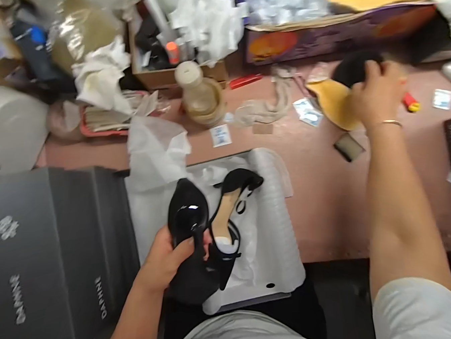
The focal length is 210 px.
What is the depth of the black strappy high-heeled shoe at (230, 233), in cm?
45.3
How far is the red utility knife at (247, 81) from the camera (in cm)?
52.5
